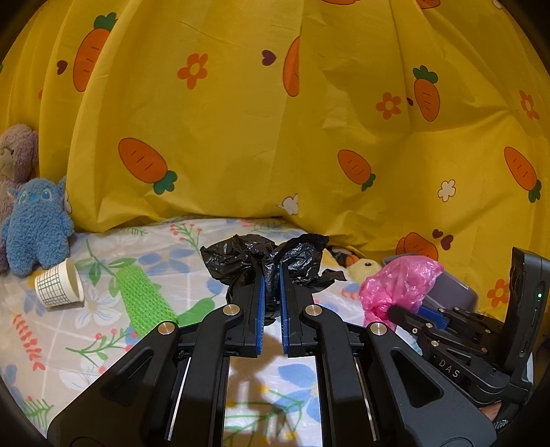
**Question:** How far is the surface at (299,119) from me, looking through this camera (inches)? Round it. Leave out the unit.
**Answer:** 15

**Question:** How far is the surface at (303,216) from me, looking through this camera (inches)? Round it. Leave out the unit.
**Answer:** 21

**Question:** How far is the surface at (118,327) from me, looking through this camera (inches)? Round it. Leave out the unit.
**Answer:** 8

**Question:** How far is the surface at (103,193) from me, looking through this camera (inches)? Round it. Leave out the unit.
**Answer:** 13

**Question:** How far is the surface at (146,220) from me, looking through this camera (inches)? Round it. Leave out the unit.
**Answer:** 17

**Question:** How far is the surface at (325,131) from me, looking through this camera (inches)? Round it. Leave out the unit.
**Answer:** 20

